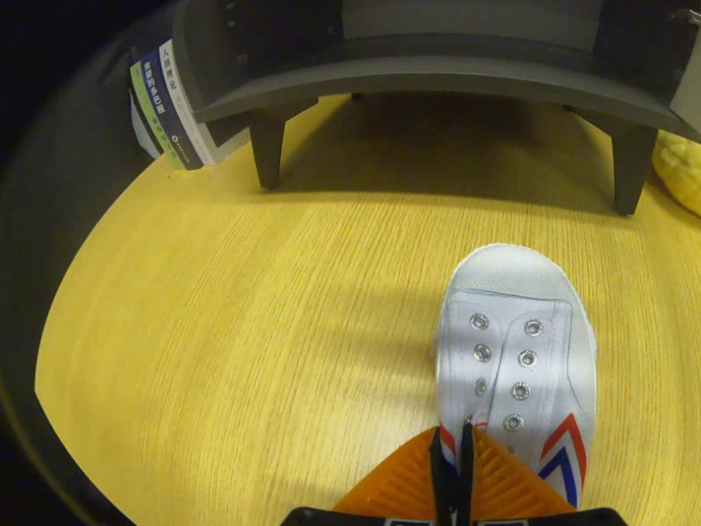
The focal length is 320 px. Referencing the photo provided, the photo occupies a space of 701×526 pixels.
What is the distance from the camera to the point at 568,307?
0.381 feet

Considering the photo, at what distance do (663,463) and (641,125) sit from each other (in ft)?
0.81

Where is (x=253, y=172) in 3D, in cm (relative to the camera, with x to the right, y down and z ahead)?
(-11.8, -11.9, 34.9)

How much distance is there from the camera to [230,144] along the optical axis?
390 mm

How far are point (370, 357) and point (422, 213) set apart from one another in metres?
0.13

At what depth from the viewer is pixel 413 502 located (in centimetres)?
7.3

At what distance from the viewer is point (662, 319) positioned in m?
0.13

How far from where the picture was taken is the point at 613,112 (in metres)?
0.11

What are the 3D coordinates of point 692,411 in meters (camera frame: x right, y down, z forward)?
(0.187, 0.094, 0.083)

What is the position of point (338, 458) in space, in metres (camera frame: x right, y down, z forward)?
(-0.015, 0.112, 0.138)

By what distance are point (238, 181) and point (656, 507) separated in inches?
18.67

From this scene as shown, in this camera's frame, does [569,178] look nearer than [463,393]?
No

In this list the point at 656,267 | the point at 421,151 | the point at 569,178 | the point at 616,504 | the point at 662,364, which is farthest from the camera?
the point at 421,151

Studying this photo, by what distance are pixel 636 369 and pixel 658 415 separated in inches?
1.41

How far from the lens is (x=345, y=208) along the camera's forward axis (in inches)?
10.28

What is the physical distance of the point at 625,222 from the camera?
0.18 metres

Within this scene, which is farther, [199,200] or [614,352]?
[199,200]

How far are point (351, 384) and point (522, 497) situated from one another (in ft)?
0.37

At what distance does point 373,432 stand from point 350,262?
0.411ft

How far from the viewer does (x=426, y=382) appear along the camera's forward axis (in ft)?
0.50

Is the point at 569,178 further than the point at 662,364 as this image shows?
Yes

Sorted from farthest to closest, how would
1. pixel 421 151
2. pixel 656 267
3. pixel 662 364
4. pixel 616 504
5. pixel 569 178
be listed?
1. pixel 421 151
2. pixel 569 178
3. pixel 656 267
4. pixel 662 364
5. pixel 616 504

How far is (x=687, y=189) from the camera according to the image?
165 millimetres
